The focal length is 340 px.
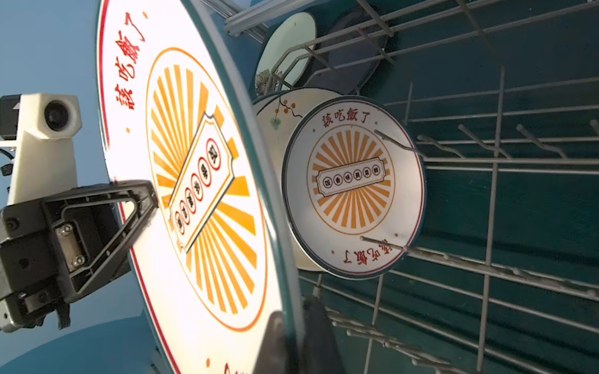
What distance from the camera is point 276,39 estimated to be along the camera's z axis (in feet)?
2.467

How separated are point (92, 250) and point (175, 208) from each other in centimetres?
8.7

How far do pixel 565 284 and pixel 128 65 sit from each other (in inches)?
14.74

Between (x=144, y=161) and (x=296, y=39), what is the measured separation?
1.908ft

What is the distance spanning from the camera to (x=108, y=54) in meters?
0.171

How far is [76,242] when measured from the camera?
0.222 m

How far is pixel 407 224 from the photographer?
37.1 centimetres

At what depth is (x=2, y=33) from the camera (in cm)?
53.7

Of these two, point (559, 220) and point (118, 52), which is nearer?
point (118, 52)

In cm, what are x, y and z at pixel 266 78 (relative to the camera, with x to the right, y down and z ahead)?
(-7.5, -23.1, 74.3)

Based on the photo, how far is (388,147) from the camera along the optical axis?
365 mm

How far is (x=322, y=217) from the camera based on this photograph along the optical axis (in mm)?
341

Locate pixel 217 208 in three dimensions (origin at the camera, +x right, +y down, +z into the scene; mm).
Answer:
(-33, 7, 137)

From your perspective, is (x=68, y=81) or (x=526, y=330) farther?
(x=68, y=81)

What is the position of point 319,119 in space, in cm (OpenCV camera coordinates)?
(1.9, -6.4, 33.7)

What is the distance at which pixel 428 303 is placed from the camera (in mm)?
402

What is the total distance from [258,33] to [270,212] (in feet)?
2.756

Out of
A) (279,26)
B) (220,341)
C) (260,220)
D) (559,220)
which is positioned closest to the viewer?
(260,220)

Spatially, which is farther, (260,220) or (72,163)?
(72,163)

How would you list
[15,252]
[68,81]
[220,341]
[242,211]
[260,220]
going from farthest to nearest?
[68,81]
[15,252]
[220,341]
[242,211]
[260,220]

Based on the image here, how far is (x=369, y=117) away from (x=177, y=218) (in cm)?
23.6

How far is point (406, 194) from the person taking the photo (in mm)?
373

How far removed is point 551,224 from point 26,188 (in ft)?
1.388
